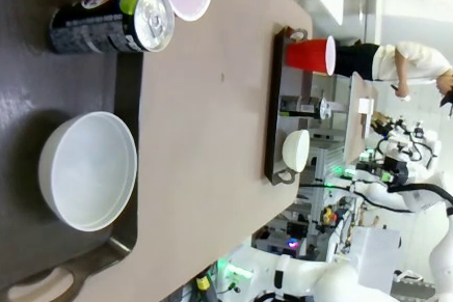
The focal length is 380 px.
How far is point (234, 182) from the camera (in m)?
0.772
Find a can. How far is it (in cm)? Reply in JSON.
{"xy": [133, 22], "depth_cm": 25.2}
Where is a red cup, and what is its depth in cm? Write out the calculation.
Location: (314, 55)
Opposite edges: (310, 39), (310, 71)
Apparent size = 71 - 39 = 32 px
True size ≈ 8.1 cm
Distance from the camera = focal length · true size / apparent size = 380 · 8.1 / 32 = 96.2 cm
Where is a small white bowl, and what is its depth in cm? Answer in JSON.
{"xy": [87, 167], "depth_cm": 37.1}
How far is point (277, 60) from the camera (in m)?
0.852
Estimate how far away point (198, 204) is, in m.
0.644
